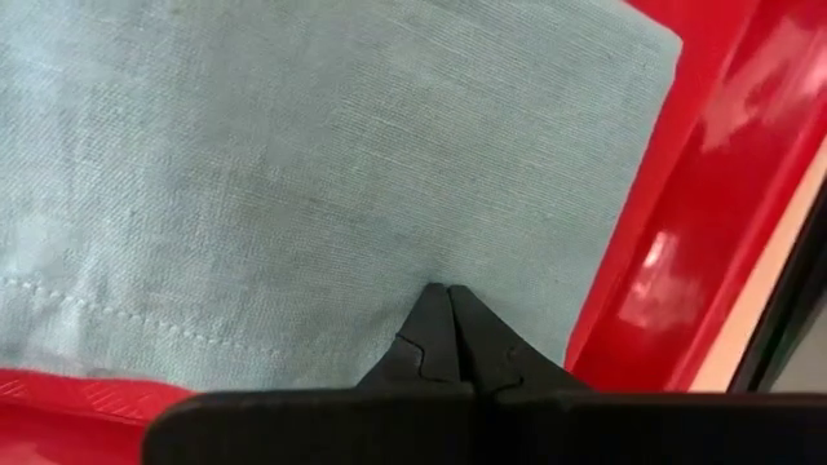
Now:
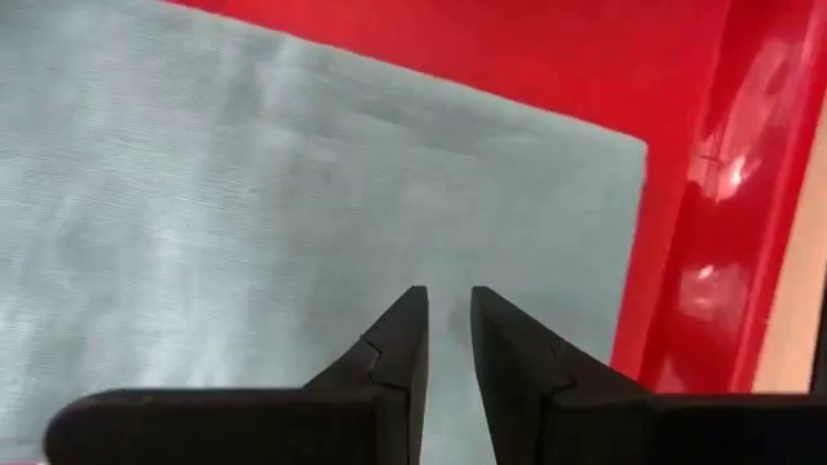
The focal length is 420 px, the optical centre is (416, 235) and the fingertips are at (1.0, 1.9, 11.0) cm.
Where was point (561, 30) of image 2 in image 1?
out of view
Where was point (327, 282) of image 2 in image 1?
[277, 160]
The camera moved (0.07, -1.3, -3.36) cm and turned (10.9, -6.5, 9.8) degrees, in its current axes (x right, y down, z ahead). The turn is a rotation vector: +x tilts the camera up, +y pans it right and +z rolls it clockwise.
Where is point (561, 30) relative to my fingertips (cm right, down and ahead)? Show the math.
Same point in image 1: out of view, so can't triangulate
Depth by eye ≈ 13.2 cm
Right of the camera = (x − centre x) × depth ÷ focal length = (561 − 416) × 13.2 ÷ 420 = 4.6 cm
Down from the camera = (y − centre y) × depth ÷ focal length = (30 − 235) × 13.2 ÷ 420 = -6.4 cm
Offset = (right, down, depth) − fingertips = (4.6, -6.4, 13.2) − (1.0, 1.9, 11.0) = (3.6, -8.3, 2.2) cm
Between the fingers? no
